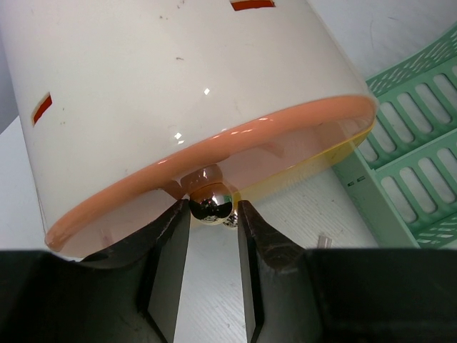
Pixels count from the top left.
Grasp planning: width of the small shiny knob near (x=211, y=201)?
0.9 in.
